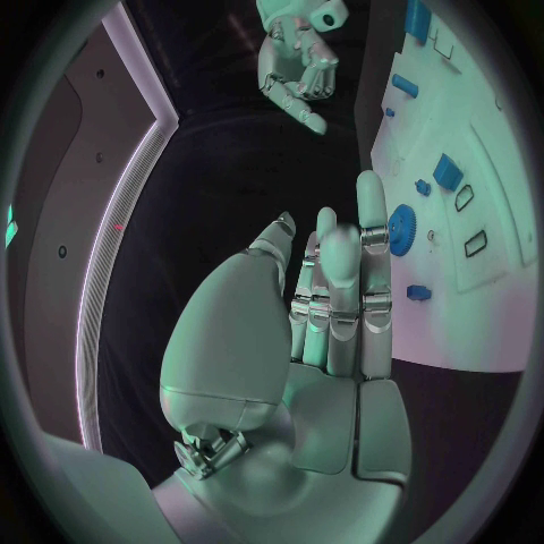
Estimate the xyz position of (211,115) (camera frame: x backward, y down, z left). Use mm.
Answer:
(-994, -1090, 552)

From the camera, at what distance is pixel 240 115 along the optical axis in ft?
2.943

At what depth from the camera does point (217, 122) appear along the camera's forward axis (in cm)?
93.3

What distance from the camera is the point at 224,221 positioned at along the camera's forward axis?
2.257ft

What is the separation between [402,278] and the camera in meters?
0.176

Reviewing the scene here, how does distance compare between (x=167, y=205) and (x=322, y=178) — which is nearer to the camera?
(x=322, y=178)

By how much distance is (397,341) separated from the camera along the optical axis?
165 millimetres

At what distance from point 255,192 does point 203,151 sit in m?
0.561

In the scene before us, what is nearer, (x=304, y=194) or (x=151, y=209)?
(x=304, y=194)

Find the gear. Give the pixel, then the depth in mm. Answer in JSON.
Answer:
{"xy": [404, 227], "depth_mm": 165}

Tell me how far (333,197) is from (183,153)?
1114mm

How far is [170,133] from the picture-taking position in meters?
1.069

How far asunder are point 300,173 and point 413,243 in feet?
2.065

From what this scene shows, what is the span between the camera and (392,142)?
205 millimetres

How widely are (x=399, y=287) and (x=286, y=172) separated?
26.29 inches

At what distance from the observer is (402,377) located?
143mm

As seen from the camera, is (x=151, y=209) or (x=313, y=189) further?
(x=151, y=209)

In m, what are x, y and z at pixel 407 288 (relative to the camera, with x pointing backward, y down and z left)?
(-0.133, 0.014, -0.146)
